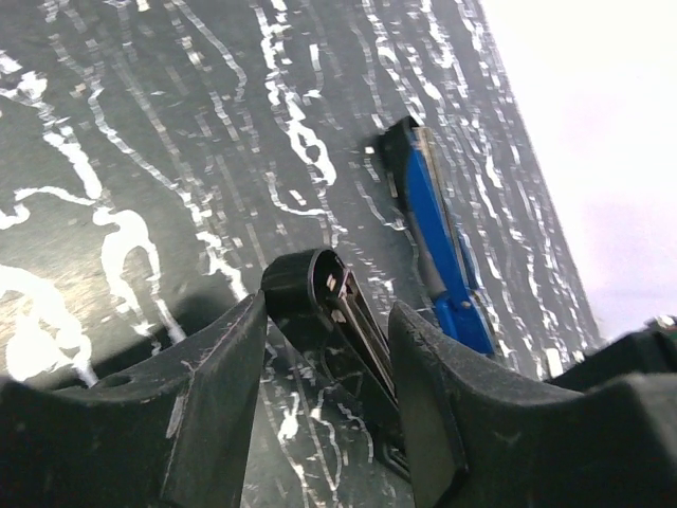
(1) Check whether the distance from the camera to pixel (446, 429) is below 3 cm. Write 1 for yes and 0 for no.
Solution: 0
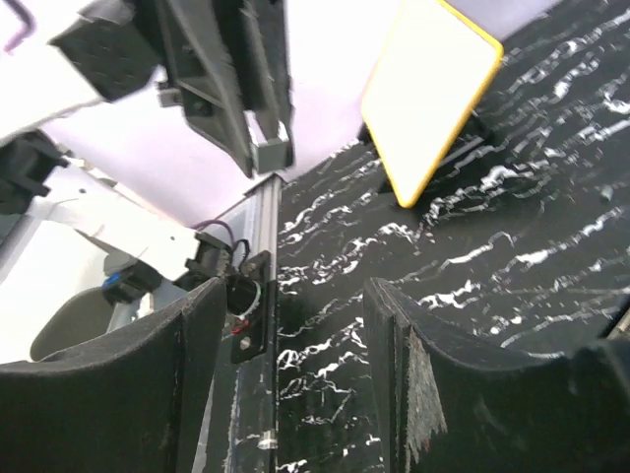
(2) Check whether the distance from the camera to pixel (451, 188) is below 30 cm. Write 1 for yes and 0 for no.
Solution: 0
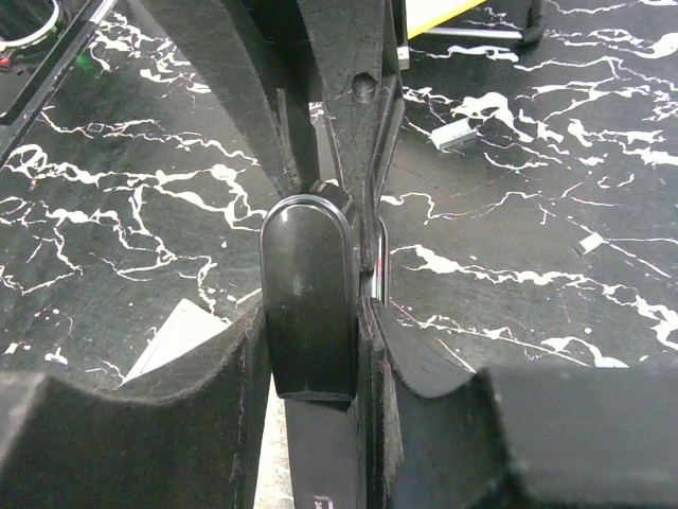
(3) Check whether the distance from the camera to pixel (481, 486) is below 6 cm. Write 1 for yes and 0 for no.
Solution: 1
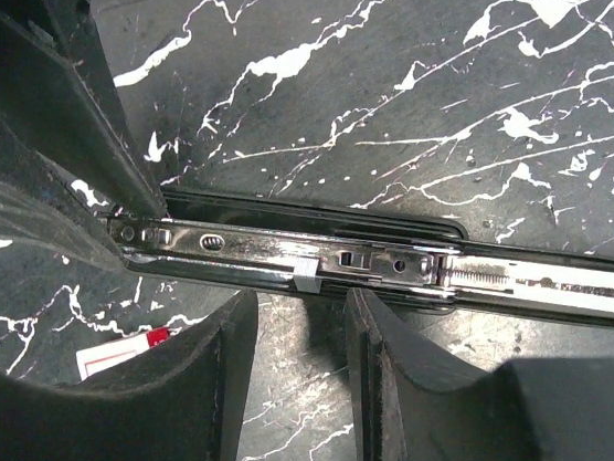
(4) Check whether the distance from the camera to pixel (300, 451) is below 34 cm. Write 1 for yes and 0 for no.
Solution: 1
